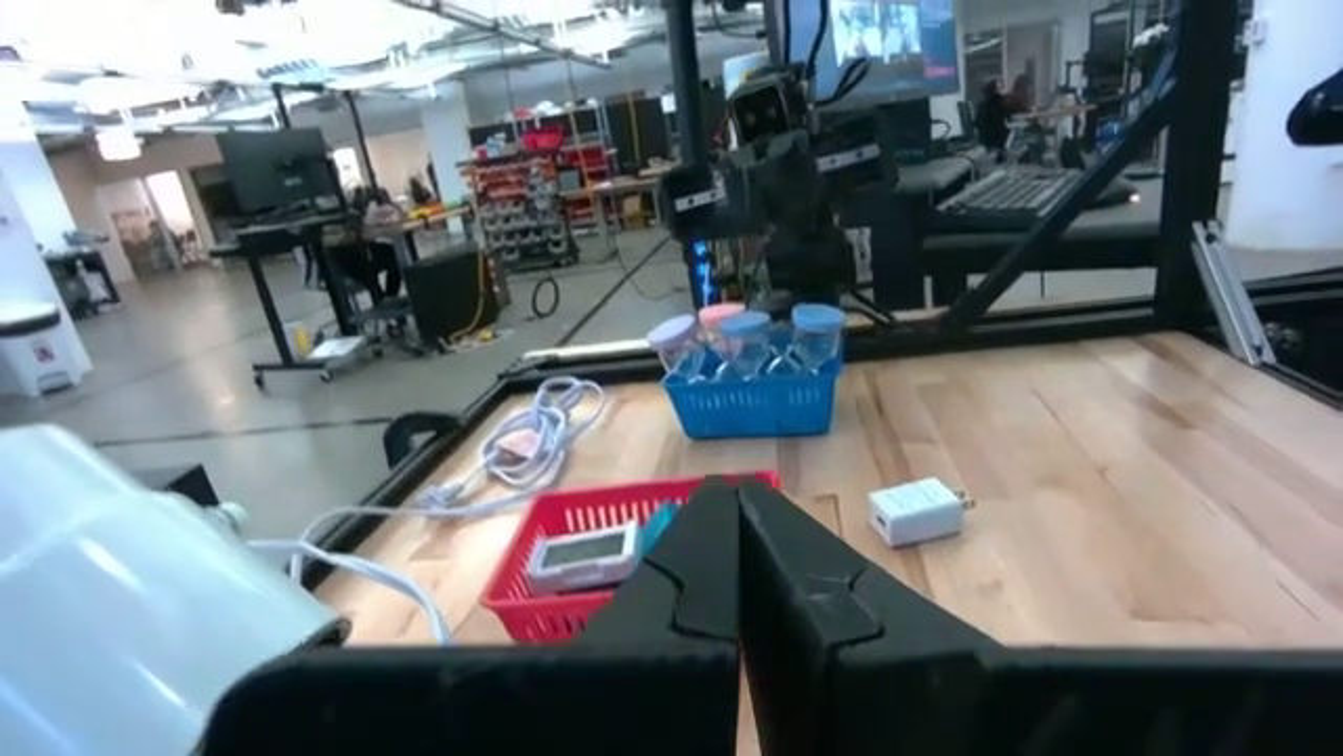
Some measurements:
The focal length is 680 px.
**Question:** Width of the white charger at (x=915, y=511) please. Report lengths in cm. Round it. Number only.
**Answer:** 4

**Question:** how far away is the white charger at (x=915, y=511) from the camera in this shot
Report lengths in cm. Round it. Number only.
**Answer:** 41

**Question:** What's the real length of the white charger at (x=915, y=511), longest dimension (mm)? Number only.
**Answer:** 59

